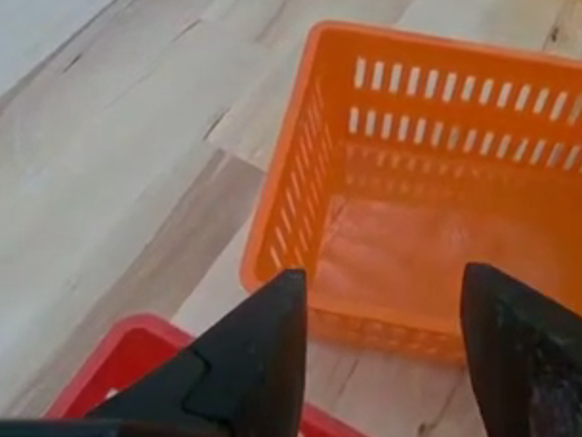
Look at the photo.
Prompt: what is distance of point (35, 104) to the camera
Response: About 0.286 metres.

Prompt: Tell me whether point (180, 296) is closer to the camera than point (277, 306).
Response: nope

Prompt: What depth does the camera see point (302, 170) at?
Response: Around 0.217 metres.

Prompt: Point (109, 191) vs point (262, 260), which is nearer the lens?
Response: Point (262, 260) sits closer.

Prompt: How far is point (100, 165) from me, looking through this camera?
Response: Estimated at 0.269 metres.

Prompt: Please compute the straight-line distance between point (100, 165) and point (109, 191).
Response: About 0.015 metres.

